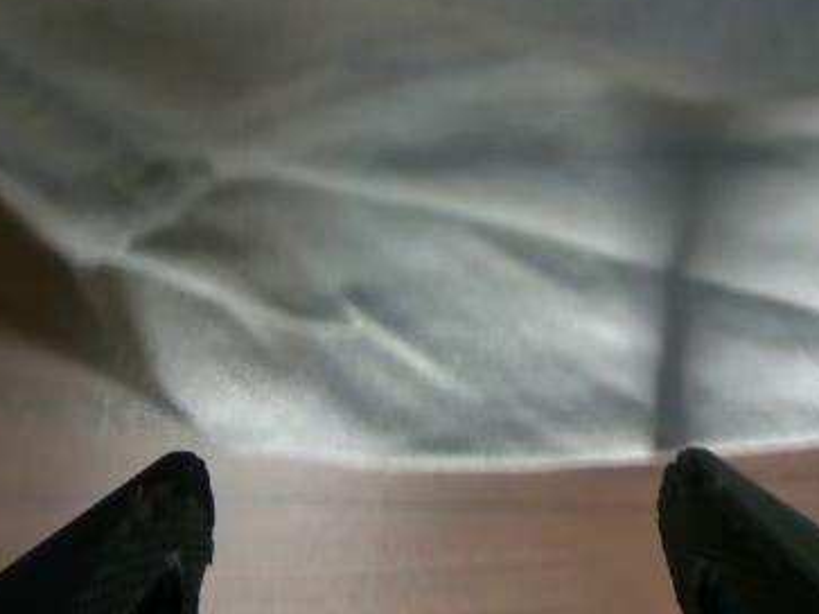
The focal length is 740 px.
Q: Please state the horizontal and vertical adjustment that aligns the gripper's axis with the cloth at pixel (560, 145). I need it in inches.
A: The gripper should go 0.6 in to the right and 1.7 in up.
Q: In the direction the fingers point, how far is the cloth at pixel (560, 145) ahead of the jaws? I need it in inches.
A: Roughly 0.4 in.
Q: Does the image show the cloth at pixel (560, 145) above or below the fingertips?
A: The cloth at pixel (560, 145) appears above the fingertips in the image.
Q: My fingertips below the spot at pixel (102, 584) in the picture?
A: No.
